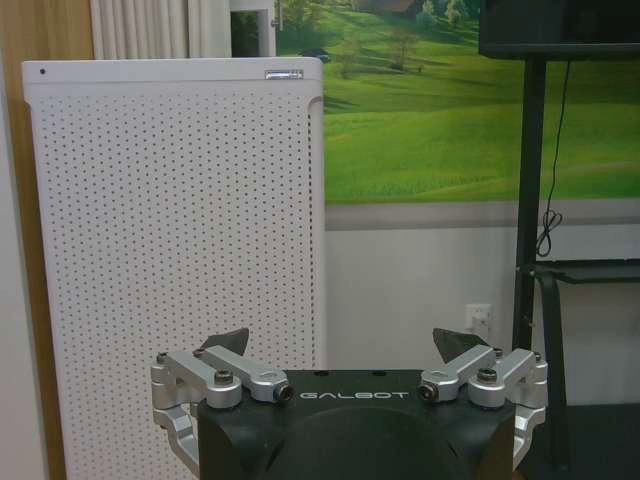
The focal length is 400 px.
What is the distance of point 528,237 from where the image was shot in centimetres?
115.7

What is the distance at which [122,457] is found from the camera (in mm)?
827

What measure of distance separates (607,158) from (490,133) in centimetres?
39.1

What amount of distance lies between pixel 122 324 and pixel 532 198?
43.76 inches

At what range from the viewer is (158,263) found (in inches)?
30.50

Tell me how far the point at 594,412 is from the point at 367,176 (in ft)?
3.539

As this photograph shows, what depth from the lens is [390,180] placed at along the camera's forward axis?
4.191 feet

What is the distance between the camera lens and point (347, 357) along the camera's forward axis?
1.360m

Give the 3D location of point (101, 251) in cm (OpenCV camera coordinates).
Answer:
(-43.3, 1.0, 77.1)

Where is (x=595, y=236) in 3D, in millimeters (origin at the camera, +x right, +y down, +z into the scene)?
(908, -33, 1301)

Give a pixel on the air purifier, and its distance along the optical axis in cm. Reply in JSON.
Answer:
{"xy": [181, 271], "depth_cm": 77.7}

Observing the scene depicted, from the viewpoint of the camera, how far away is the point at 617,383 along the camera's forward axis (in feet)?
4.498

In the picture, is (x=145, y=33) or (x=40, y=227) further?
(x=145, y=33)

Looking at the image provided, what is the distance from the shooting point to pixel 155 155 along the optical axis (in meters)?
0.749

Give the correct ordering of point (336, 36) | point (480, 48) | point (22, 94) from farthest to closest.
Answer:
point (336, 36) > point (480, 48) > point (22, 94)

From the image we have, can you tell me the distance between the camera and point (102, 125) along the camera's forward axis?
0.742 m

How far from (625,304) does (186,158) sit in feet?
4.793
